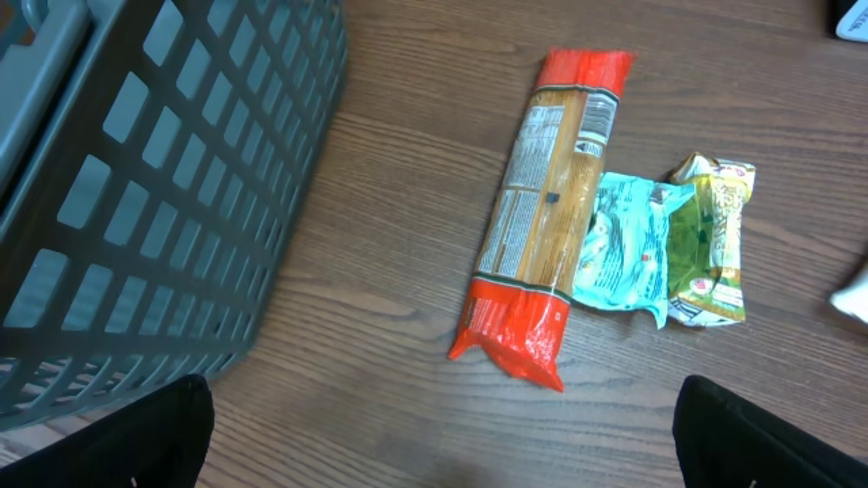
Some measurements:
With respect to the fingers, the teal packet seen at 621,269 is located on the right.
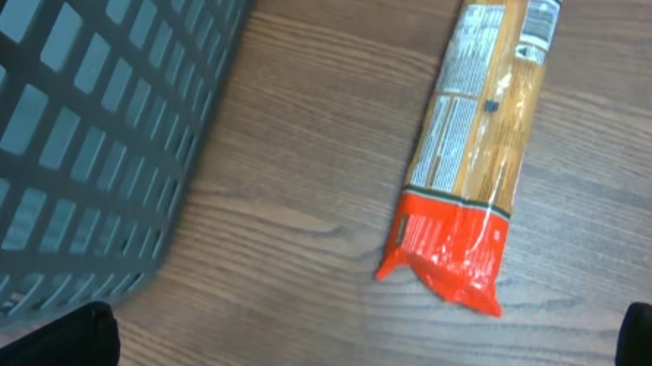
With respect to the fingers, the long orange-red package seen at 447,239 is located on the right.
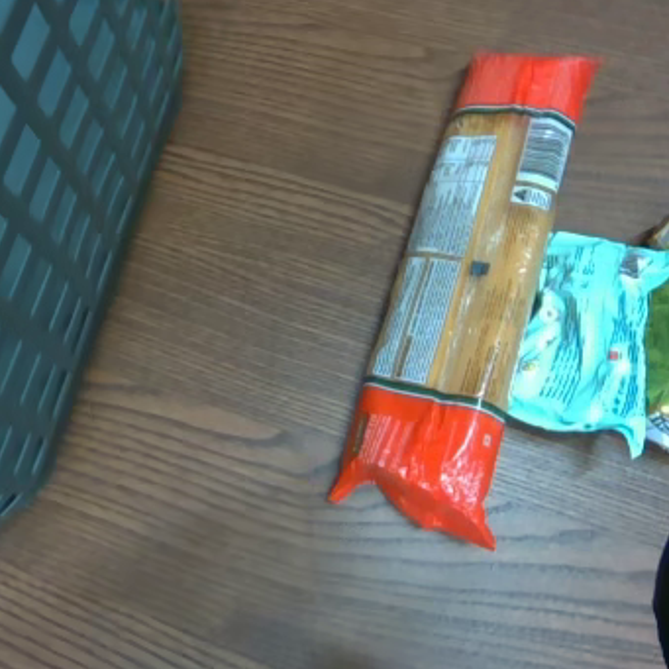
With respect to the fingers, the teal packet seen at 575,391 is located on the right.
